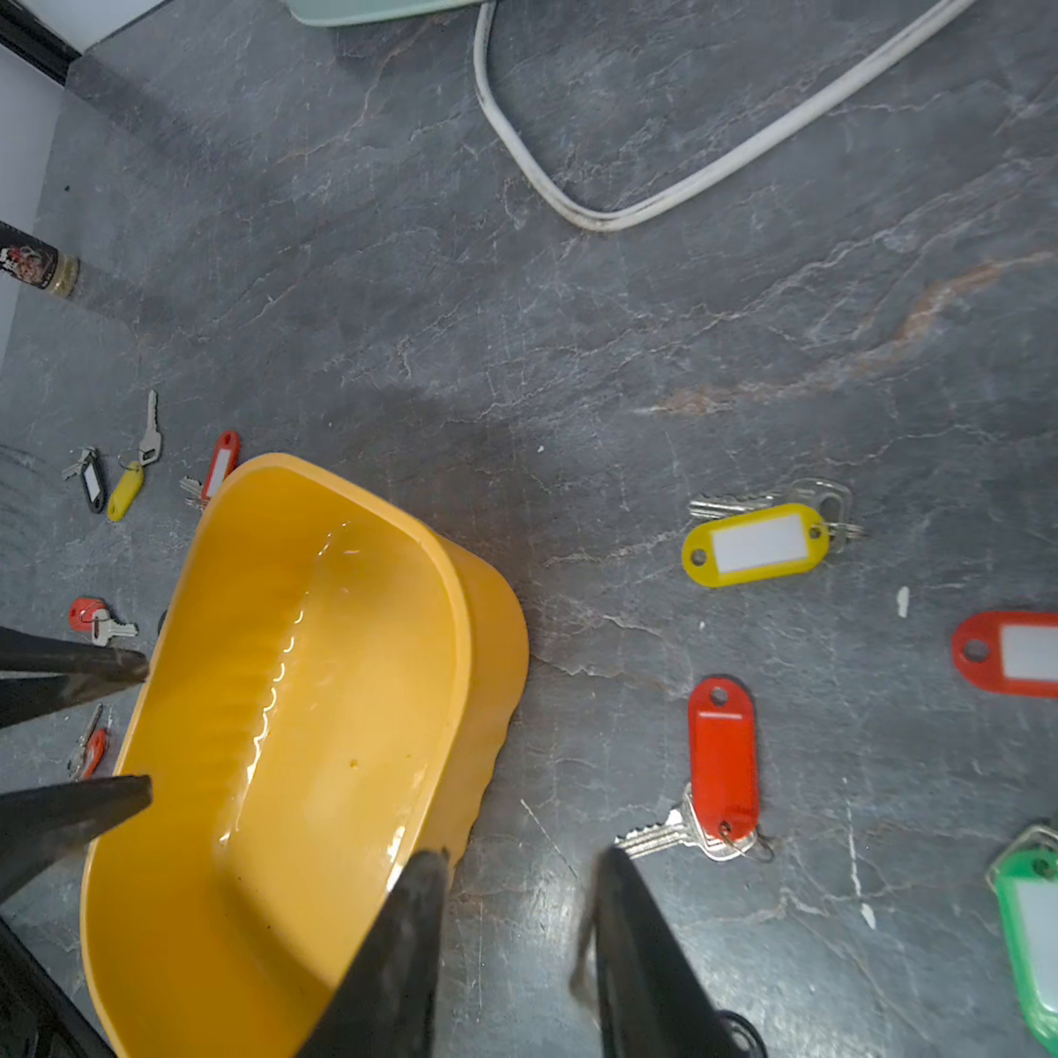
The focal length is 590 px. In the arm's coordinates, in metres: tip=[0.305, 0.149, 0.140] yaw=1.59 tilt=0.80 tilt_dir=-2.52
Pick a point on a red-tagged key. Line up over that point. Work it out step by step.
Red-tagged key: pixel (719, 707)
Spot straight below the gripper: (713, 742)
Error right in the picture ≈ 0.002 m
Error up in the picture ≈ 0.011 m
Picture right, in the arm's axes = (cos(yaw), sin(yaw)) = (cos(1.59), sin(1.59)) = (-0.019, 1.000)
Picture up, in the arm's axes = (-sin(yaw), cos(yaw)) = (-1.000, -0.019)
Move = error right × picture right + error up × picture up = 0.002 × (-0.019, 1.000) + 0.011 × (-1.000, -0.019) = (-0.011, 0.002) m
New position = tip + move = (0.305, 0.149) + (-0.011, 0.002) = (0.294, 0.151) m
Length of the move = √((-0.011)² + 0.002²) = 0.011 m
Lined up before the move (within 0.02 m)? 0.011 < 0.02, so yes
